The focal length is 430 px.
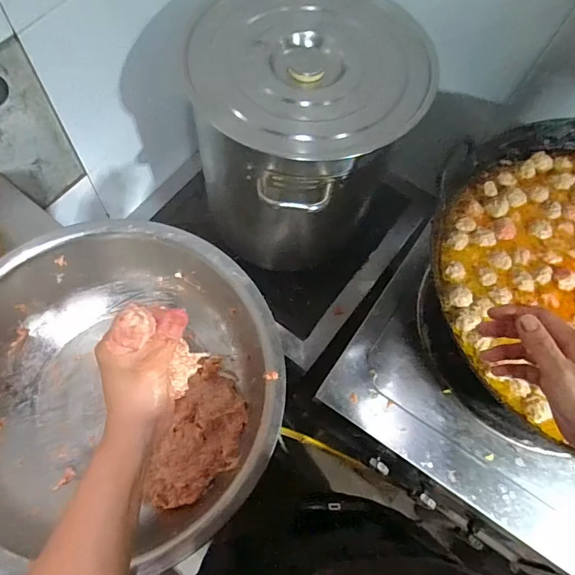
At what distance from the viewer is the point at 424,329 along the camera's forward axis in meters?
0.71

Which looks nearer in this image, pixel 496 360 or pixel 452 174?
pixel 496 360

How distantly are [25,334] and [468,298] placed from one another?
55.7cm

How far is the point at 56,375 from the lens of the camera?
21.29 inches

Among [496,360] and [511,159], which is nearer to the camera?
[496,360]

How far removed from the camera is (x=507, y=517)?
0.60 meters

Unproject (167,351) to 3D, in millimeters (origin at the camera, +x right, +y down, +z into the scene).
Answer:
(-95, 51, 333)

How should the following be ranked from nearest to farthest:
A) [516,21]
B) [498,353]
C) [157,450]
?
[498,353]
[157,450]
[516,21]

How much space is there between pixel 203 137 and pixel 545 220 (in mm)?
555

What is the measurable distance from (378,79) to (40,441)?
0.72 meters

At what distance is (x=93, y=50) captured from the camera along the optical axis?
726 millimetres

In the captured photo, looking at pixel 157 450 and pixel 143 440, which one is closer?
pixel 143 440

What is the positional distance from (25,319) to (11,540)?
0.25 m

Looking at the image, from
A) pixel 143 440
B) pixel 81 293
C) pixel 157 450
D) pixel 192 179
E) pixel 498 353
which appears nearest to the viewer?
pixel 143 440

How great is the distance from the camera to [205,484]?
0.46 m

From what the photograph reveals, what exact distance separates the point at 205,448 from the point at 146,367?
191mm

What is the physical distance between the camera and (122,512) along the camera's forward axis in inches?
11.71

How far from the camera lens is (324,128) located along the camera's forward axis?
0.76 meters

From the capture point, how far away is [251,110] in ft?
2.49

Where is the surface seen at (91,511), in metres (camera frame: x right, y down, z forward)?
(-0.139, 0.158, 0.289)

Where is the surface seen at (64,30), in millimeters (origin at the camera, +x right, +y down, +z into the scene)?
(-345, -393, 661)

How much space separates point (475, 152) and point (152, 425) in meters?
0.56

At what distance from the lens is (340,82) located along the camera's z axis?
741 millimetres
